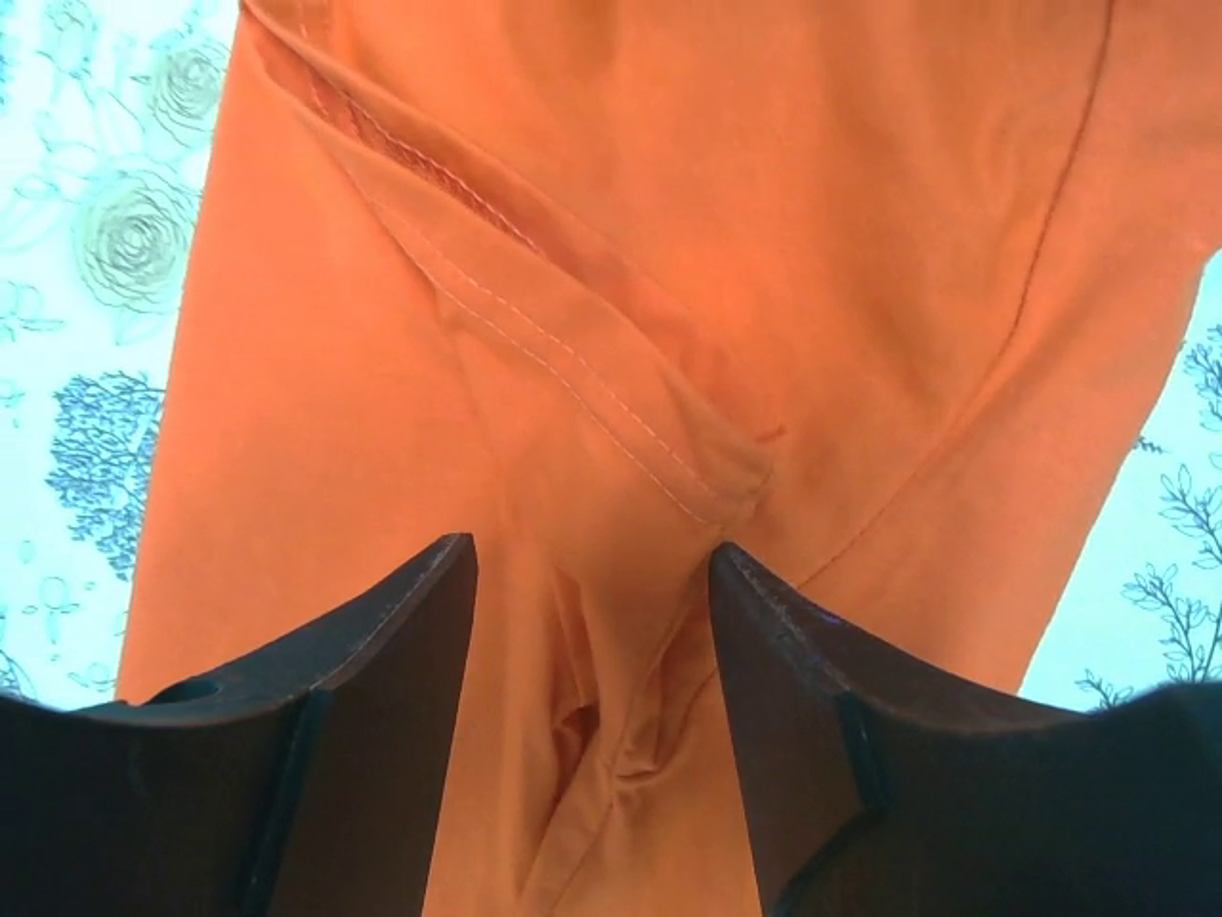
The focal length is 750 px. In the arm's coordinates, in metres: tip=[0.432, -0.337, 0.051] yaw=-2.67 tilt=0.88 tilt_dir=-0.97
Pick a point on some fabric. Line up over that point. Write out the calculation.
Fabric: at (791, 277)
Going straight down, the gripper lands at: (595, 550)
Gap right in the picture ≈ 0.040 m
Gap up in the picture ≈ 0.057 m
Picture right, in the arm's axes = (cos(yaw), sin(yaw)) = (cos(-2.67), sin(-2.67)) = (-0.891, -0.454)
Picture up, in the arm's axes = (-sin(yaw), cos(yaw)) = (0.454, -0.891)
Move = gap right × picture right + gap up × picture up = 0.040 × (-0.891, -0.454) + 0.057 × (0.454, -0.891) = (-0.010, -0.069) m
Goal = tip + move = (0.432, -0.337) + (-0.010, -0.069) = (0.422, -0.406) m
Length of the move = √((-0.010)² + (-0.069)²) = 0.070 m
Already lined up (within 0.02 m)? 0.070 ≥ 0.02, so no
